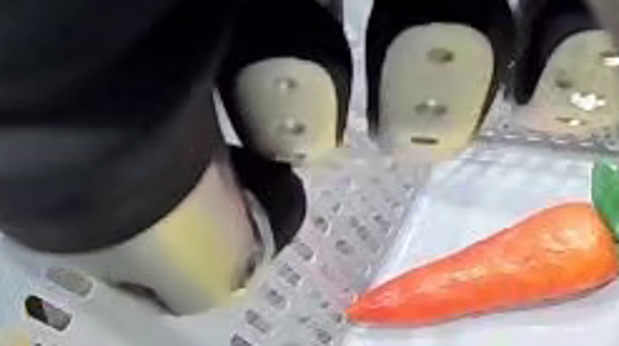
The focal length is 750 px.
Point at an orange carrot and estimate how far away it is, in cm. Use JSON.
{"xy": [557, 254], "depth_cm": 33.1}
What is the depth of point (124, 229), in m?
0.083
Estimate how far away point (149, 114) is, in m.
0.069
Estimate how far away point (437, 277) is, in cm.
36.0
